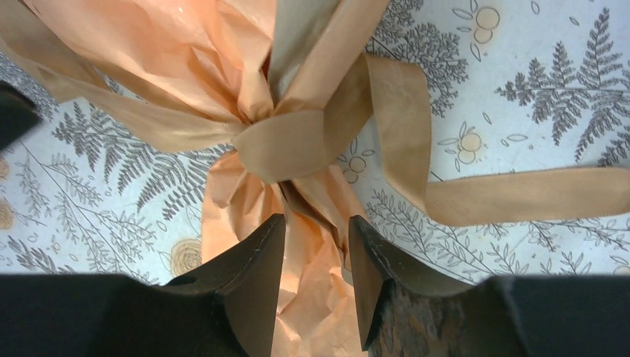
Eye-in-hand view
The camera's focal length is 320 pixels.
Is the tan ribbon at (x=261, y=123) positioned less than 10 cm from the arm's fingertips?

Yes.

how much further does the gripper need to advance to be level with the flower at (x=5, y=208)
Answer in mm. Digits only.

63

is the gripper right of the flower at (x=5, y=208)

Yes.

